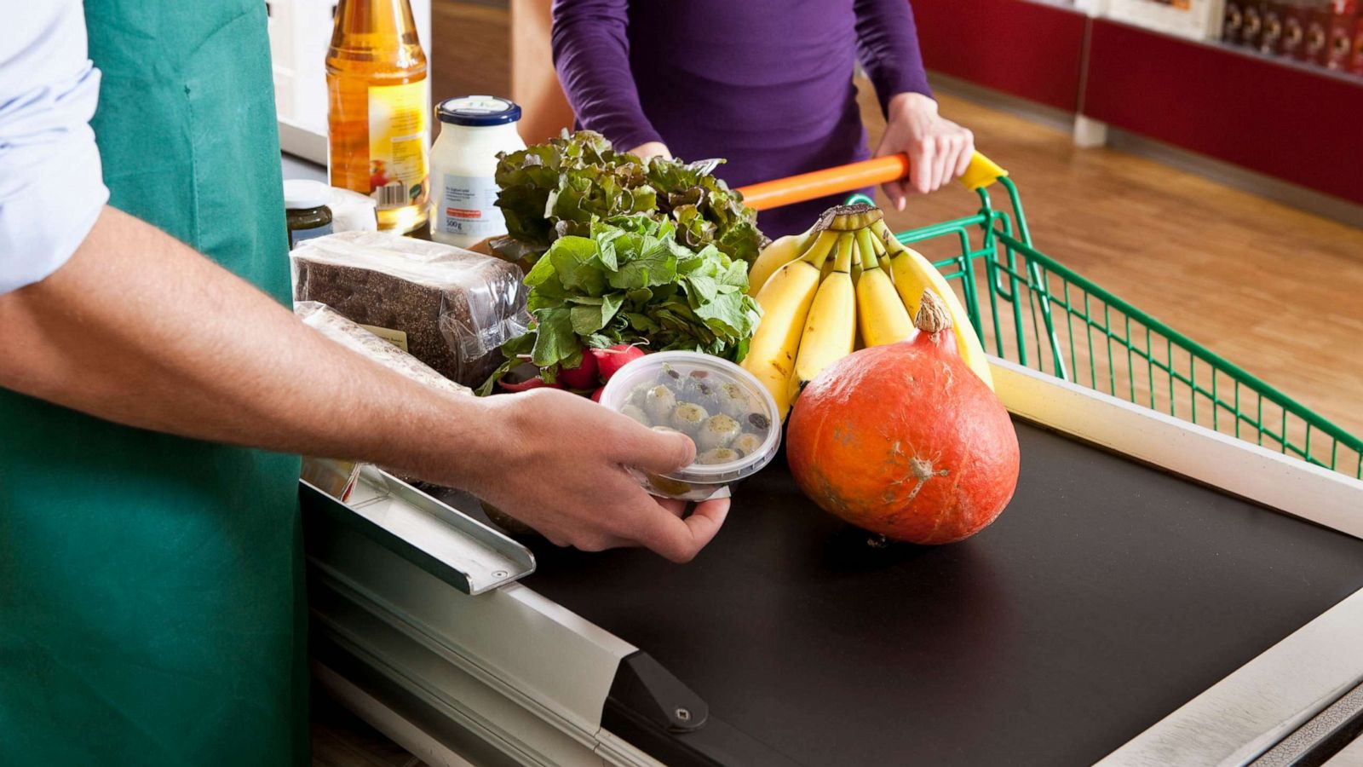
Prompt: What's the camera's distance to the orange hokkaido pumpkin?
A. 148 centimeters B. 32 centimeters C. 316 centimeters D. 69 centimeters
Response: A

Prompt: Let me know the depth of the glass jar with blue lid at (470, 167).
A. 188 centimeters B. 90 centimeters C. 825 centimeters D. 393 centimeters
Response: A

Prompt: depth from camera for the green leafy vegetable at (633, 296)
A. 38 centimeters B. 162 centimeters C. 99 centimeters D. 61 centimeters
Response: B

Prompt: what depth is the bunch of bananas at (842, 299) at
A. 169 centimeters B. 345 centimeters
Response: A

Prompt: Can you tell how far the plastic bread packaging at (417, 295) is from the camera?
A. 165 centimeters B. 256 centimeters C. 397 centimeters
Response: A

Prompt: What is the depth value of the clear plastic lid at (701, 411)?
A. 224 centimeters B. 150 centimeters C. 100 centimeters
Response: B

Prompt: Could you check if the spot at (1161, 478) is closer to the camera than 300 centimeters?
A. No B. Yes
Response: B

